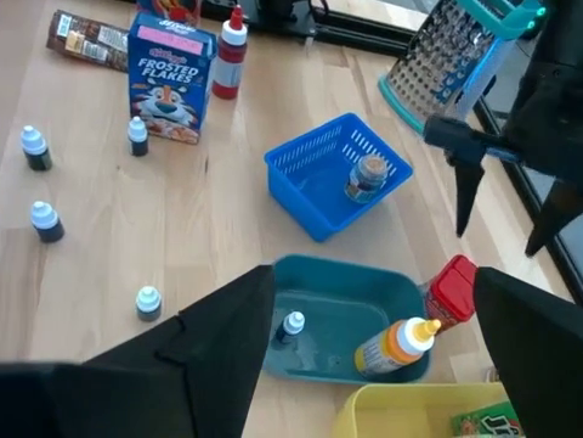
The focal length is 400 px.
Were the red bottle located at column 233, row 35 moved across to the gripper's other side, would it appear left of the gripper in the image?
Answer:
no
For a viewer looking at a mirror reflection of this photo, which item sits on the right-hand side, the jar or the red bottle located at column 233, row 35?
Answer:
the red bottle
